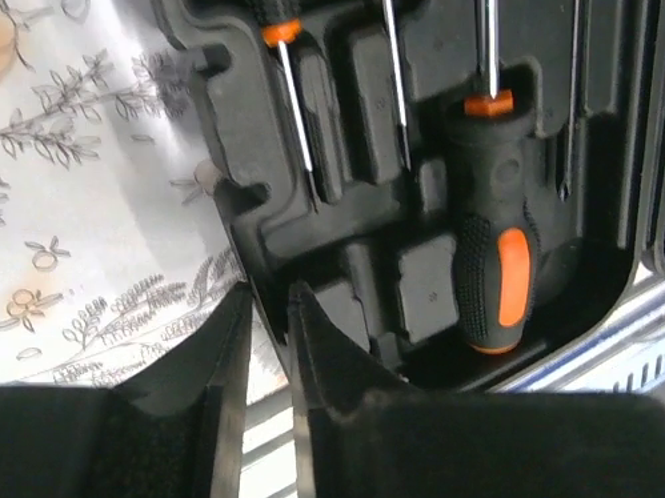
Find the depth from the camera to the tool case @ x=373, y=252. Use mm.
Approx. 166 mm
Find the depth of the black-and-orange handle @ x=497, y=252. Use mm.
Approx. 161 mm
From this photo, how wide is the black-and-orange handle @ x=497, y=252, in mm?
Approx. 24 mm
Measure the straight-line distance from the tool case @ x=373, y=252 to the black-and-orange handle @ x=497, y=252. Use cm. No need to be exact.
Approx. 4 cm
